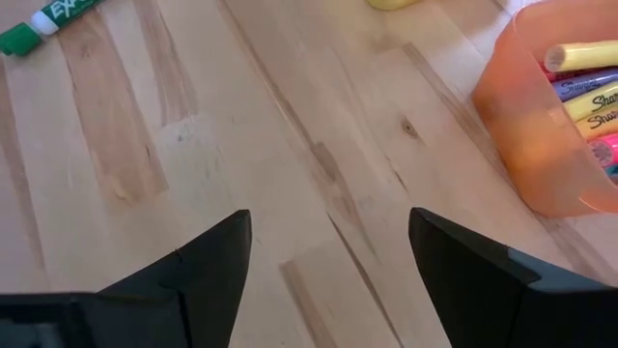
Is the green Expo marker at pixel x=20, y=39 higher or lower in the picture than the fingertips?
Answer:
In the picture, the green Expo marker at pixel x=20, y=39 appears higher than the fingertips.
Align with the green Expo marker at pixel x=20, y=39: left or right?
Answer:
From what I can see, left.
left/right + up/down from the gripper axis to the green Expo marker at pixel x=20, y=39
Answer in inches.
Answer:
Shift 9.4 inches to the left and 2.6 inches up.
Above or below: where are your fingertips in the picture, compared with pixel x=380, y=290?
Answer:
In the picture, the fingertips are above pixel x=380, y=290.
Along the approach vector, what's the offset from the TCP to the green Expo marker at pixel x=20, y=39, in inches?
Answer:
Estimated 6.8 inches.
